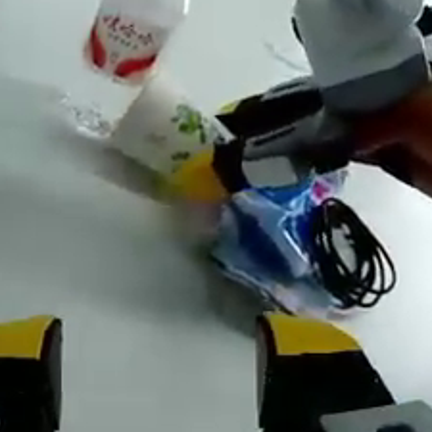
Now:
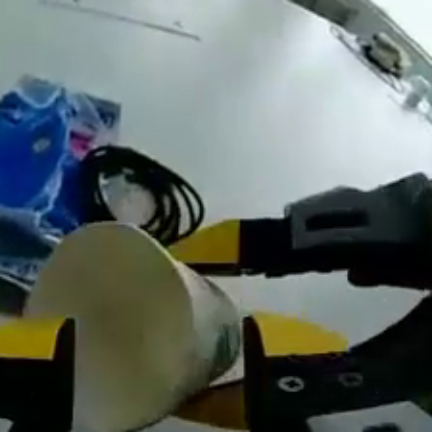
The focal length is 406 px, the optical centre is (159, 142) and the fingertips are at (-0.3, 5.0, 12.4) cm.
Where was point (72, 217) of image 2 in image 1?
[305, 254]
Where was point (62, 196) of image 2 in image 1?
[302, 234]
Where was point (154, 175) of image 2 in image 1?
[365, 238]
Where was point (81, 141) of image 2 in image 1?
[320, 189]
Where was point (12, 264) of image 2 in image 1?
[263, 282]
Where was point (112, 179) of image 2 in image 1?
[336, 231]
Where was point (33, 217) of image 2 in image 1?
[290, 248]
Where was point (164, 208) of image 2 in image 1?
[363, 267]
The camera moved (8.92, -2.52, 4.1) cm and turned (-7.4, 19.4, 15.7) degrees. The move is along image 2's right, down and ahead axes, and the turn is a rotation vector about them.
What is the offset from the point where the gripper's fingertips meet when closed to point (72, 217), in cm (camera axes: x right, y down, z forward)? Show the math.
Match in image 1: (305, 254)
Lens distortion: too large to triangulate
Depth by eye ≈ 27.9 cm
Right of the camera ≈ -6.2 cm
Down from the camera ≈ 5.3 cm
Offset = (right, down, depth) - fingertips = (-6.2, 5.3, 27.9) - (-0.3, 5.0, 12.4) = (-5.9, 0.3, 15.5) cm
Would closing now pinch that exact spot? no
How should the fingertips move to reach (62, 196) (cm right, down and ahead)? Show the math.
Match in image 1: (302, 234)
Lens distortion: too large to triangulate
Depth by eye ≈ 28.5 cm
Right of the camera ≈ -7.0 cm
Down from the camera ≈ 3.9 cm
Offset = (right, down, depth) - fingertips = (-7.0, 3.9, 28.5) - (-0.3, 5.0, 12.4) = (-6.7, -1.1, 16.1) cm
Would closing now pinch that exact spot? no
